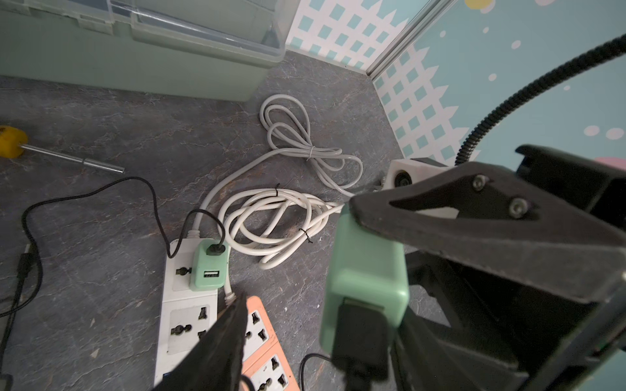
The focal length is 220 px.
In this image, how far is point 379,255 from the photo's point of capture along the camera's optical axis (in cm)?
8.2

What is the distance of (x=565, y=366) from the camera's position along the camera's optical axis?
87 millimetres

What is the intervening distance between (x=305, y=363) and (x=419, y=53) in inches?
29.57

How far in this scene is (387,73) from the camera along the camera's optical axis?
2.369ft

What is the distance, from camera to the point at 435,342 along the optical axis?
0.224 feet

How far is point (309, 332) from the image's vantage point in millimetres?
300

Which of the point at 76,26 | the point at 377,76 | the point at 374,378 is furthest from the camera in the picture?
the point at 377,76

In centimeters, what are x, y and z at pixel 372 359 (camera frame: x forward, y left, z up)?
(6.3, -1.6, -4.6)

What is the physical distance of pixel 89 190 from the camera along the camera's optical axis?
8.87 inches

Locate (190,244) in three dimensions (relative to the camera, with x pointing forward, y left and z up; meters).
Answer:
(0.234, 0.134, -0.055)

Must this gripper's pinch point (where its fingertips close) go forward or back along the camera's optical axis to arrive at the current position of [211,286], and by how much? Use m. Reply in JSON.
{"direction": "forward", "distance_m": 0.096}

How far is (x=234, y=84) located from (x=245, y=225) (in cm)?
19.1

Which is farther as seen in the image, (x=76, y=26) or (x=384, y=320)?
(x=76, y=26)

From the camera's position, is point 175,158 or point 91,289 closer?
point 91,289

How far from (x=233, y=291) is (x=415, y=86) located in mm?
691

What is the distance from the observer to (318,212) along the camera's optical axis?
1.138ft

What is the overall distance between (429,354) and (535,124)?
2.015 feet

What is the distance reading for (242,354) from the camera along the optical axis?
92 millimetres

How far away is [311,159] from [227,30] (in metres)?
0.21

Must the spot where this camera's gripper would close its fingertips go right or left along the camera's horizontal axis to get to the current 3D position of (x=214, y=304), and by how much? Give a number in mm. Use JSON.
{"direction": "left", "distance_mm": 105}

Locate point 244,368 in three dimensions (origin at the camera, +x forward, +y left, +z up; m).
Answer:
(0.220, 0.072, -0.169)

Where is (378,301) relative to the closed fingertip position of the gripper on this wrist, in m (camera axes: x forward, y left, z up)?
(-0.022, -0.021, 0.015)

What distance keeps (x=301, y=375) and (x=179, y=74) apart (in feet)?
1.25

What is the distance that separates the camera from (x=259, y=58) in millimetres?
275

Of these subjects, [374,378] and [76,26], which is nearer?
[374,378]

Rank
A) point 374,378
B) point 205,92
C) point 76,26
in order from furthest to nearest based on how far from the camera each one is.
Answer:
1. point 205,92
2. point 76,26
3. point 374,378

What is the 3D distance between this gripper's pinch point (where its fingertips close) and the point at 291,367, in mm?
238
